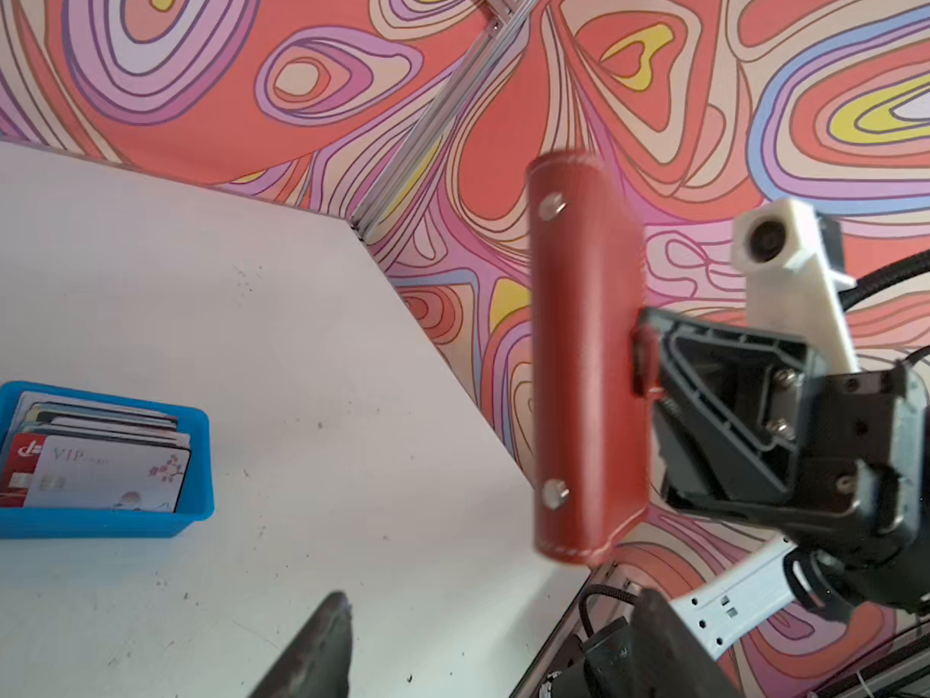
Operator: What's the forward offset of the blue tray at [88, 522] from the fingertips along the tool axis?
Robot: 7.3 in
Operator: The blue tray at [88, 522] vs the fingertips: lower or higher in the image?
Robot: higher
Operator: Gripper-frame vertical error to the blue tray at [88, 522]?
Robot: 6.4 in down
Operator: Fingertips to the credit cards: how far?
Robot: 14.4 in
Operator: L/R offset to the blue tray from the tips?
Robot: 10.2 in to the left
